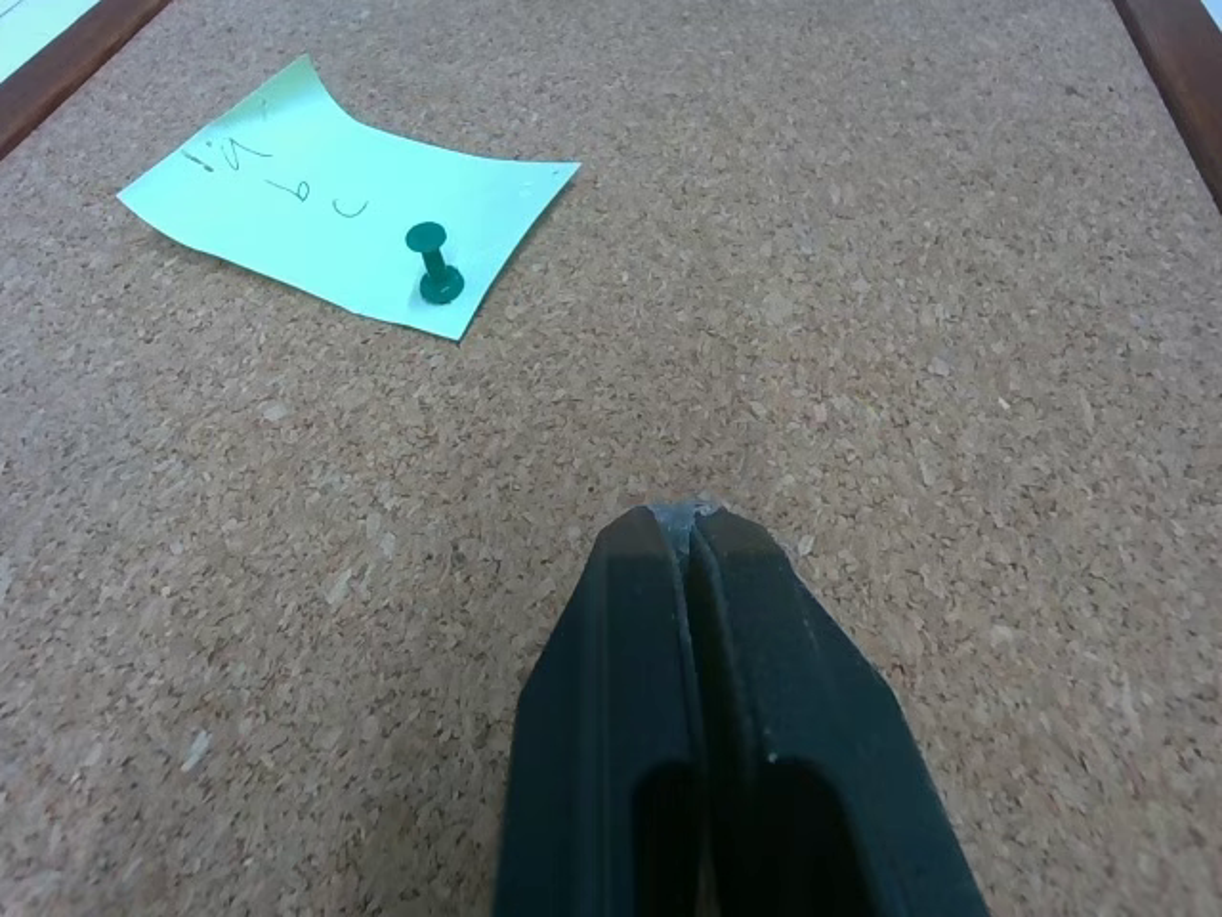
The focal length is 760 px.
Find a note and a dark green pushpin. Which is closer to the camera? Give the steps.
Note: pixel (287, 190), depth ~ 15.7 cm
Dark green pushpin: pixel (426, 237), depth ~ 12.5 cm
Depths: 12.5 < 15.7
Closer to the camera: dark green pushpin
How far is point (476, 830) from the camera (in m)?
0.085
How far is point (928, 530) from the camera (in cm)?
10.5
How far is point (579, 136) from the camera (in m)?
0.165
